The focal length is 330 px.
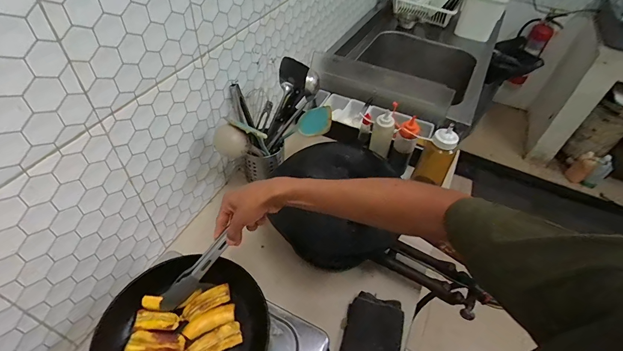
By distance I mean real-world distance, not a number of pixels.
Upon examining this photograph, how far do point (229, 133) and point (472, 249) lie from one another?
0.52 meters

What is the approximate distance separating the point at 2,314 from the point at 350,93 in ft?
3.58

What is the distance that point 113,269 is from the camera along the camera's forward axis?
0.69 metres

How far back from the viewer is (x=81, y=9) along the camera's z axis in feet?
1.47

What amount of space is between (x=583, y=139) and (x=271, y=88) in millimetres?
2347

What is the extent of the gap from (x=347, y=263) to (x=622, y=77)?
2.17 metres

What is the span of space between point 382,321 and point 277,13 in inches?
32.52

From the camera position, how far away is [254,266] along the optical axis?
0.80 meters

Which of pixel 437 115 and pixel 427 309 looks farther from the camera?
pixel 427 309

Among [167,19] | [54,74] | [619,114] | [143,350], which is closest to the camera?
[54,74]

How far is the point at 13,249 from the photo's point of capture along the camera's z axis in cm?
48.4

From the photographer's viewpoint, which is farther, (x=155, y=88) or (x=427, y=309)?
(x=427, y=309)

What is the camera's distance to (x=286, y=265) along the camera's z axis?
812mm

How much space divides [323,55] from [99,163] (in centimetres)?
85.5

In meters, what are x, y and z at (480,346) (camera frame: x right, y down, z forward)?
(0.696, 0.703, 1.362)

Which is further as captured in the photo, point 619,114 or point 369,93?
point 619,114

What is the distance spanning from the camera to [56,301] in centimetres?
58.9

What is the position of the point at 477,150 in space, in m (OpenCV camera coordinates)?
(1.189, -0.182, 2.373)

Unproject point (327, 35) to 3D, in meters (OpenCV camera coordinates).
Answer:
(0.065, -0.555, 1.314)

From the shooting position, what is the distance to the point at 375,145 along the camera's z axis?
107.4 centimetres

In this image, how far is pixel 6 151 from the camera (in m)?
0.43

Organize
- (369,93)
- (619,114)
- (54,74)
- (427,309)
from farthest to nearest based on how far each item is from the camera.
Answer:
(619,114), (427,309), (369,93), (54,74)

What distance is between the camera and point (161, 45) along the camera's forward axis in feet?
1.95
